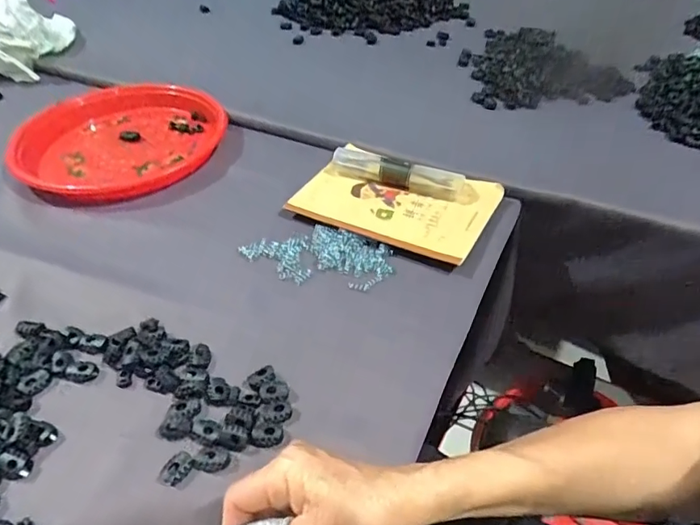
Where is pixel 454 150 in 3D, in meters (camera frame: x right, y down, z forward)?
(0.292, -0.309, 1.364)

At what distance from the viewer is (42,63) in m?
0.909

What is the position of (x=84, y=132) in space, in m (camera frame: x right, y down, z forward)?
(-0.360, -0.178, 0.713)

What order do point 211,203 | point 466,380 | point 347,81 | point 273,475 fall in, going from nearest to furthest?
1. point 273,475
2. point 211,203
3. point 466,380
4. point 347,81

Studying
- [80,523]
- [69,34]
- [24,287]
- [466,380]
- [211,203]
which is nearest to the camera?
[80,523]

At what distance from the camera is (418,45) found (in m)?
0.934

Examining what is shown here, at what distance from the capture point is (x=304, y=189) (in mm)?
588

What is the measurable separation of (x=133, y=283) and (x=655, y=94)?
2.479 ft

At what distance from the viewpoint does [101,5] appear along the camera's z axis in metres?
1.348

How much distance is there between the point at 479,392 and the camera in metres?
0.819

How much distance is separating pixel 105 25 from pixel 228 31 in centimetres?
36.6

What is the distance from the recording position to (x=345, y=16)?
970 mm

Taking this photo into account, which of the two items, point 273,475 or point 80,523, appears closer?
point 273,475

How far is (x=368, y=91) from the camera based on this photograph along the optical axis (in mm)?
1157

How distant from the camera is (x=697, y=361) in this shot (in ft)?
1.910

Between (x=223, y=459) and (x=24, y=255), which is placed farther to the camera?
(x=24, y=255)

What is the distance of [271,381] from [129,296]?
0.590ft

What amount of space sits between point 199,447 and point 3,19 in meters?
0.818

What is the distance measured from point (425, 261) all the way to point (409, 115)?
0.845 metres

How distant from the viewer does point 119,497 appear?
1.168 ft

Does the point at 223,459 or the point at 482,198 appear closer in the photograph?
the point at 223,459

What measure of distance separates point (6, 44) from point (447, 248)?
78.3 cm

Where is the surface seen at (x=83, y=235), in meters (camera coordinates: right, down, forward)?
(-0.279, -0.029, 0.550)
